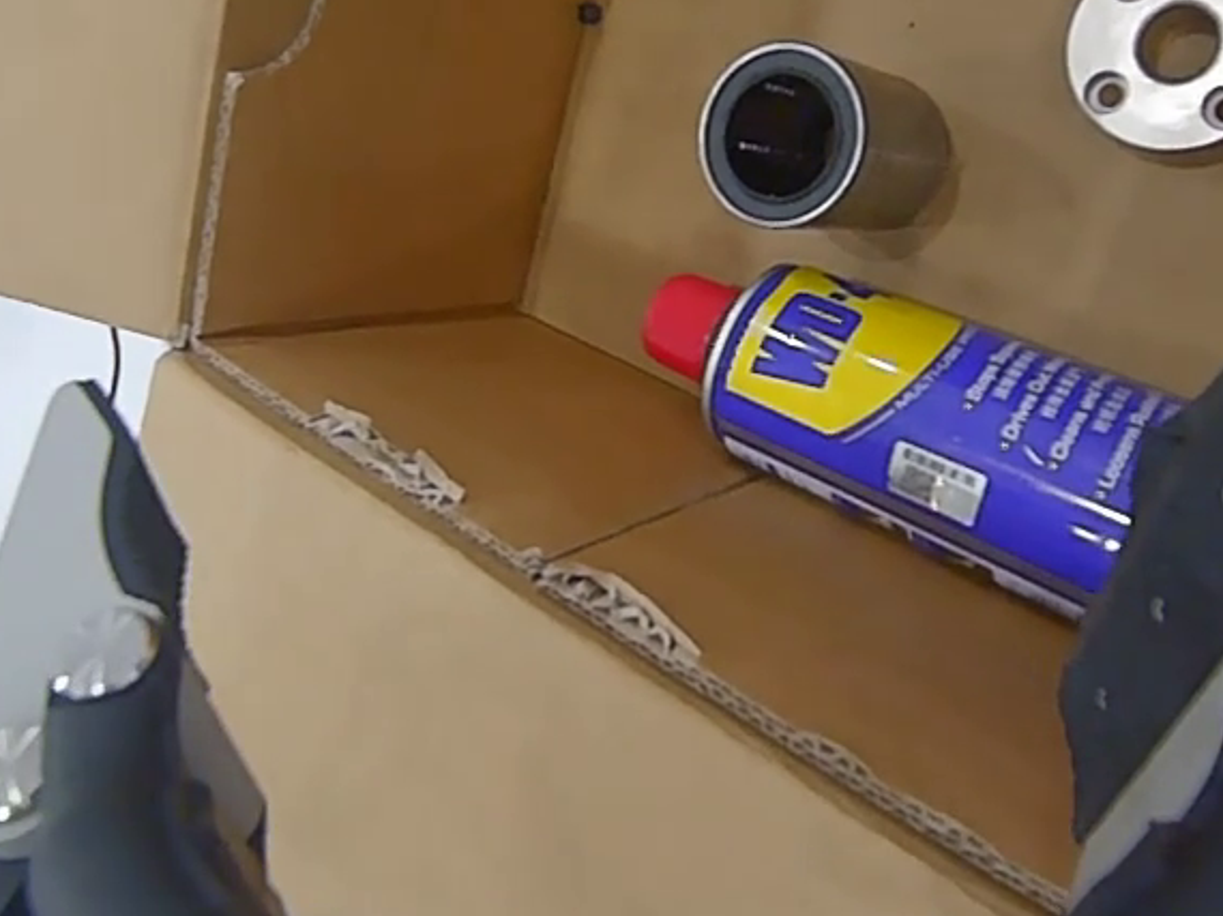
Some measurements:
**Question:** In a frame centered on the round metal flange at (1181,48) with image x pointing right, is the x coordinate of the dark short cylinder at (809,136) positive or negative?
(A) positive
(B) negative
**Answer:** B

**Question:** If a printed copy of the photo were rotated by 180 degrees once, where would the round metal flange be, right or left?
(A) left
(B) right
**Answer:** A

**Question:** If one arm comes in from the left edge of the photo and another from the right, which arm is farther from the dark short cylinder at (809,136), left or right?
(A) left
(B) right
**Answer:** A

